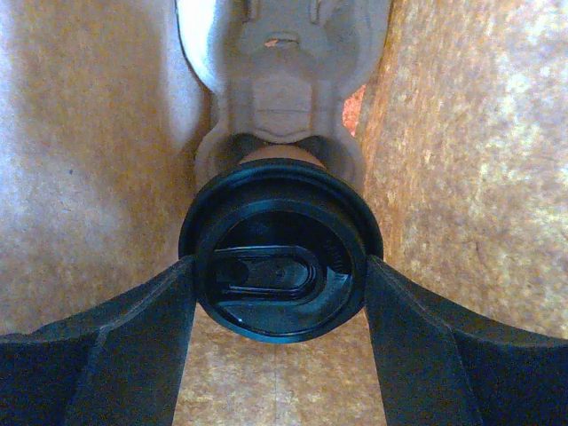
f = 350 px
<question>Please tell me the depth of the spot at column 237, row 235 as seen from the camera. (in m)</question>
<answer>Maybe 0.132m.</answer>
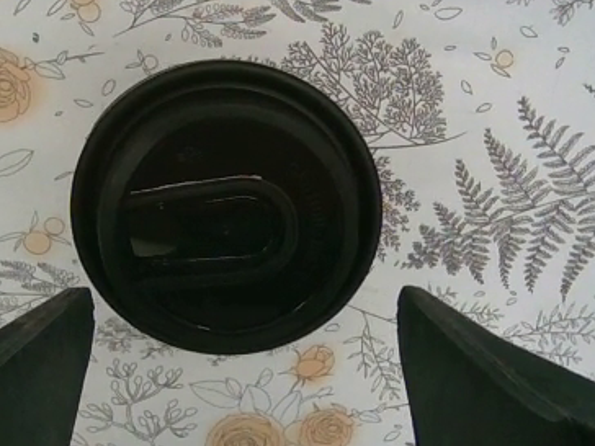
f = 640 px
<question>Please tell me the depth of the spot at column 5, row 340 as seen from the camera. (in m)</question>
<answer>Maybe 0.102m.</answer>
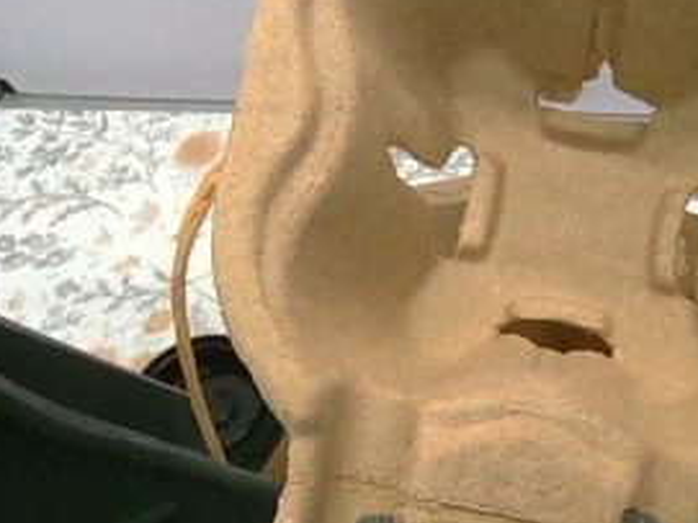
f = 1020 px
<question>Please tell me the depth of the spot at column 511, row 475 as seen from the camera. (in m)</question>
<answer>Maybe 0.142m.</answer>
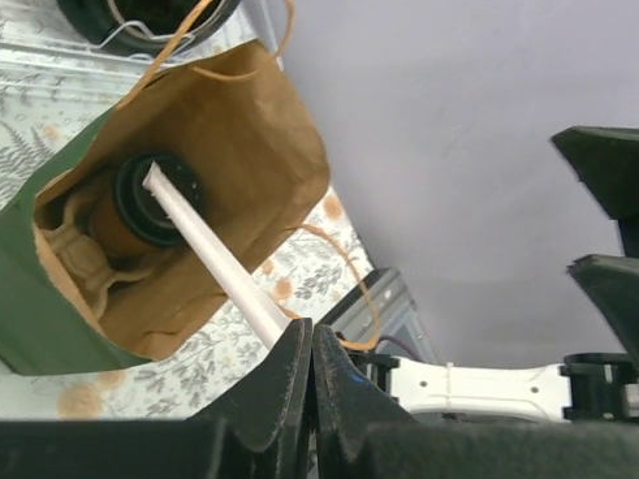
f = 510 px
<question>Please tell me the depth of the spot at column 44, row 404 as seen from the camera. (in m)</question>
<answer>Maybe 0.457m.</answer>
